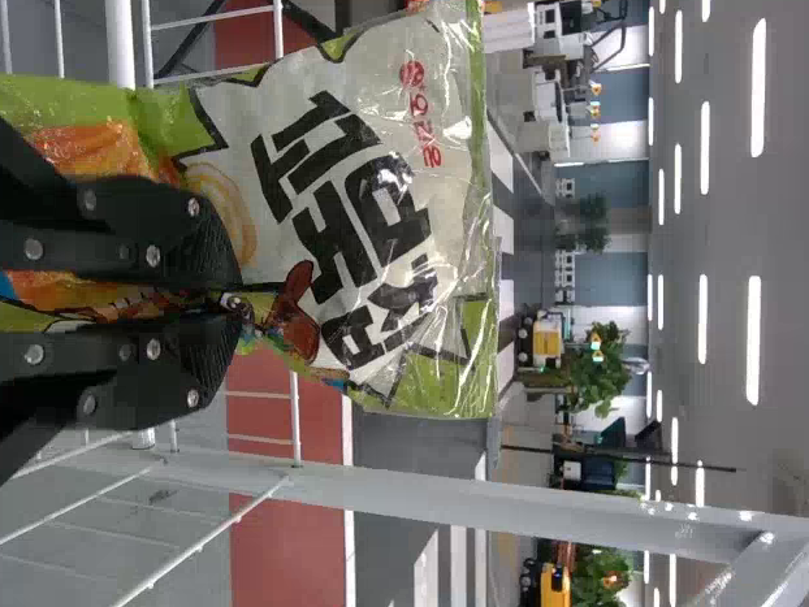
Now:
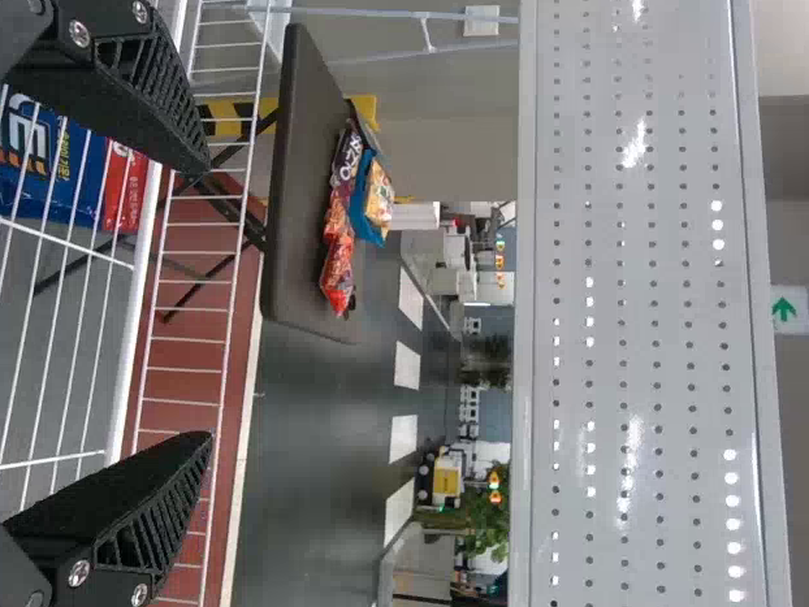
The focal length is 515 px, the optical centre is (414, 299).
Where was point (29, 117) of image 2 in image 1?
out of view
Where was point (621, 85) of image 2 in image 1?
out of view
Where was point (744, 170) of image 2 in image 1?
out of view
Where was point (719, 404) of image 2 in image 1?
out of view
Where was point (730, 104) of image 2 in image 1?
out of view
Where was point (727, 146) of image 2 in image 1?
out of view
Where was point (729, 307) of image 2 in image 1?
out of view
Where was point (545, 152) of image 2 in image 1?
out of view
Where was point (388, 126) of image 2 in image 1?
out of view
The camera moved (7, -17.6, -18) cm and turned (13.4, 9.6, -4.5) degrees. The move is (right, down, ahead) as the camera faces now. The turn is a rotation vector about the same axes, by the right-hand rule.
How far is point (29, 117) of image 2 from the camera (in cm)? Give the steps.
Match in image 1: out of view, so can't triangulate
Estimated depth ≈ 41.2 cm
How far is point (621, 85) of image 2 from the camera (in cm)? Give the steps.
Match in image 1: out of view, so can't triangulate
Estimated depth ≈ 43.1 cm
